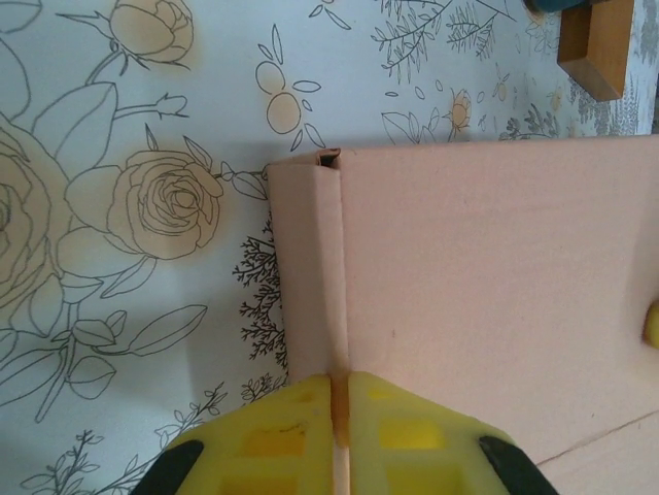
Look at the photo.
Determine the lateral and vertical displacement of the end effector required to align it with the cardboard at pixel <481, 275> in the end effector's frame. Roughly is fine. -> 39 mm right, 16 mm up
Approach-axis distance from fingertips to the cardboard at pixel <481, 275>, please. Roughly is fine. -> 28 mm
